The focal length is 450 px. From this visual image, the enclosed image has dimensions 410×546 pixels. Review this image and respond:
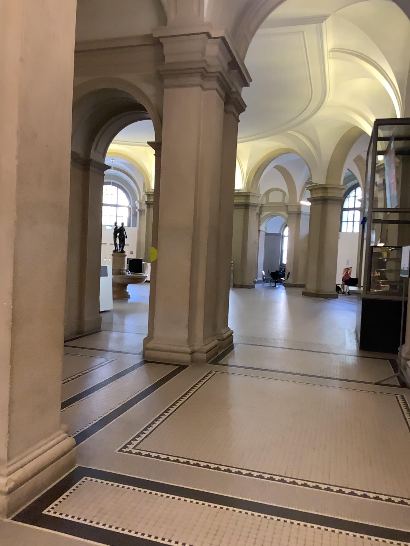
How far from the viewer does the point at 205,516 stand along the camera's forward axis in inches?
107

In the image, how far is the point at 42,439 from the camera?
9.82ft

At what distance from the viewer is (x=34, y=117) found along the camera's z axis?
281 cm

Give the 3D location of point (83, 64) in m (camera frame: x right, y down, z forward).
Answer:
(-0.87, -1.47, 3.29)

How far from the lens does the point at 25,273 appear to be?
2.75 metres

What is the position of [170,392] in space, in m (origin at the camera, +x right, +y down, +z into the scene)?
(-0.36, 1.37, 4.97)

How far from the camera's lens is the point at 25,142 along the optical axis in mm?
2775

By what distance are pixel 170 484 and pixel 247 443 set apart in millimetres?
925

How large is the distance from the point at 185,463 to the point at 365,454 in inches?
58.8

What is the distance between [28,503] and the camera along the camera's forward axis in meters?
2.73

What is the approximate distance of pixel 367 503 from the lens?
2.96 meters

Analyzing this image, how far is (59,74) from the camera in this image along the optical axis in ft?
9.58

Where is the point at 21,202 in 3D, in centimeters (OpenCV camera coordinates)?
(-109, -39, 272)

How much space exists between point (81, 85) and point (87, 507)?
9.39ft

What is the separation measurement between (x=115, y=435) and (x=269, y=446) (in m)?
1.28

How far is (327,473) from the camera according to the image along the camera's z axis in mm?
3342
